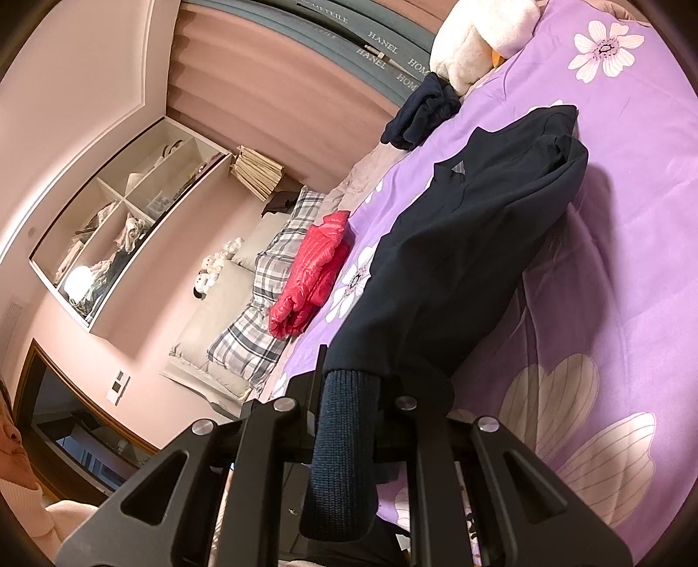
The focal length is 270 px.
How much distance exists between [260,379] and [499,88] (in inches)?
54.01

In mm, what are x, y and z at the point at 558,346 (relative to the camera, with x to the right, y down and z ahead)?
(171, 51, 162)

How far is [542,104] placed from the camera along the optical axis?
329mm

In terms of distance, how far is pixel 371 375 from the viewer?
0.279 feet

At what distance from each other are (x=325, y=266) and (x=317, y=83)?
1.138 meters

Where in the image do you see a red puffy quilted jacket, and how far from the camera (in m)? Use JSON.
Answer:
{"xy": [314, 266], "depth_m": 1.002}

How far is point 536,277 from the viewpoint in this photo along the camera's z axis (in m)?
0.216

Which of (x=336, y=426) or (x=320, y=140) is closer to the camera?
(x=336, y=426)

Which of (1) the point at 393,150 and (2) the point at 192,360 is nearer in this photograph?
(1) the point at 393,150

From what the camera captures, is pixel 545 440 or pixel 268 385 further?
pixel 268 385

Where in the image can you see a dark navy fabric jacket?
(463, 244)

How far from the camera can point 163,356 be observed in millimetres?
1422

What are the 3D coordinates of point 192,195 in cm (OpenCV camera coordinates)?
(-107.4, -62.1, 158.1)

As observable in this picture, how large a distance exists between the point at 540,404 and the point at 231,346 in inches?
49.50

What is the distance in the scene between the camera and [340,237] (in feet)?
3.460

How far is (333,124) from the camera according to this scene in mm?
1484

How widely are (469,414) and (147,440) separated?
6.428ft

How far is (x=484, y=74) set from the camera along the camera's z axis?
541 millimetres

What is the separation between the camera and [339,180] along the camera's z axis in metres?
1.868
